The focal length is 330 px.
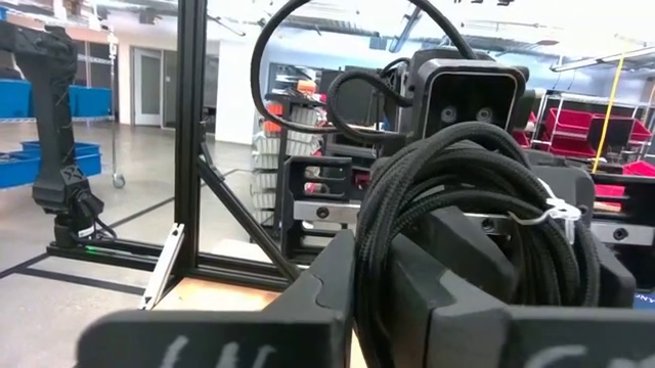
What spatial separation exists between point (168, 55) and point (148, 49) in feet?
0.911

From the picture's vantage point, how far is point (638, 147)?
12.544 ft

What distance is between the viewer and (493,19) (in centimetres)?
490.3

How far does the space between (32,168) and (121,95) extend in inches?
106.94

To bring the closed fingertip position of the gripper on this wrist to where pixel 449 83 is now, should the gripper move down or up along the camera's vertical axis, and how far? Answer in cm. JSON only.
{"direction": "up", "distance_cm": 7.2}

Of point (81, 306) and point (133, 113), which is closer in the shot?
point (81, 306)

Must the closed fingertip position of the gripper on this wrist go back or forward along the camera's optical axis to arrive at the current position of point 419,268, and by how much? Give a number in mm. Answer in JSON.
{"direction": "back", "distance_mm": 35}

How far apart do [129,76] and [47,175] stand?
528.4 cm

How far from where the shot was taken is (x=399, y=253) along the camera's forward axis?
0.274ft

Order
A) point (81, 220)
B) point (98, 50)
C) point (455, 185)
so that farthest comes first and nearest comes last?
point (98, 50), point (81, 220), point (455, 185)

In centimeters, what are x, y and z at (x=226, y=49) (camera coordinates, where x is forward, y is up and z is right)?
(506.1, 209.7, -155.0)

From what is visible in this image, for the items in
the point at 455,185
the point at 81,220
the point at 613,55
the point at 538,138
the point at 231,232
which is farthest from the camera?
the point at 613,55

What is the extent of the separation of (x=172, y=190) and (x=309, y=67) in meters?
2.688

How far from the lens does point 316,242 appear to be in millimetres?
192

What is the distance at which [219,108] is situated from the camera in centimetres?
523.9

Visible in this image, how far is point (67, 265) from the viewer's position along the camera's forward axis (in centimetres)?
211.9

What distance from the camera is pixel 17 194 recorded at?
319.8 centimetres

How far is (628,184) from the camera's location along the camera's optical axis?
6.28 inches

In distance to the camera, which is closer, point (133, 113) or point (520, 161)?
point (520, 161)

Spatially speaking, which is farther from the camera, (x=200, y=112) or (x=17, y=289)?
(x=17, y=289)

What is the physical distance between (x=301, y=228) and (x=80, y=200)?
0.638m

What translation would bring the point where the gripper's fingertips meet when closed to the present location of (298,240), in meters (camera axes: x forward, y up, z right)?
(0.077, -0.013, -0.027)

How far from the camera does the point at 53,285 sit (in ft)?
6.219

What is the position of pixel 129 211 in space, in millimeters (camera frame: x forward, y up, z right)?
(3124, -252, -1890)

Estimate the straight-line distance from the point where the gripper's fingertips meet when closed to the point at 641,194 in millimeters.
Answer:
152

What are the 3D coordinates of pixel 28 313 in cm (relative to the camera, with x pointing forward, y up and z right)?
(165.4, -65.5, -151.9)

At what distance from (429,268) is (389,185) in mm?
27
